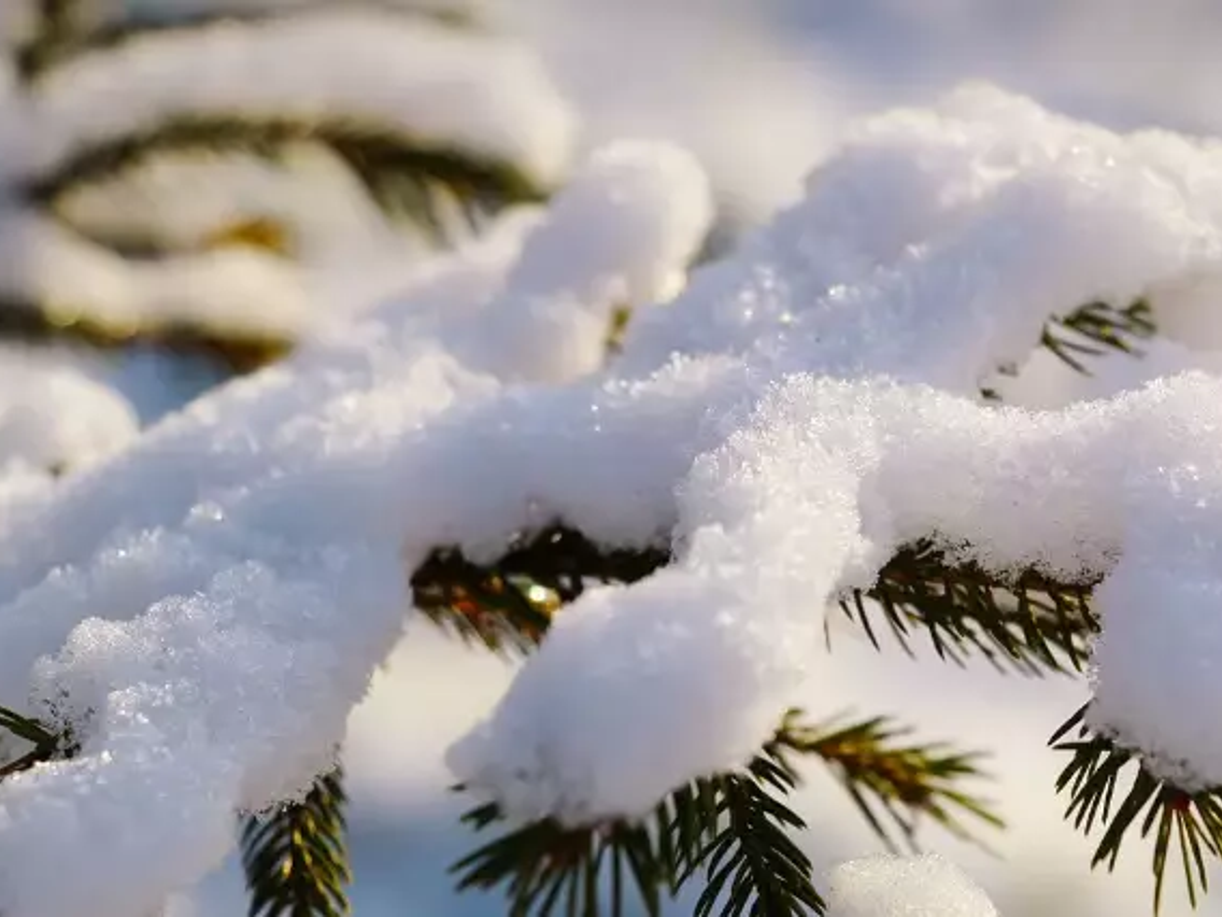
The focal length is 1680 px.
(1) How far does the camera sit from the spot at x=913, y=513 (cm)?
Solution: 21.8 centimeters
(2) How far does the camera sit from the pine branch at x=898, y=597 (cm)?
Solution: 22.7 centimeters
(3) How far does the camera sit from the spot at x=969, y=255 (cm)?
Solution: 25.2 centimeters
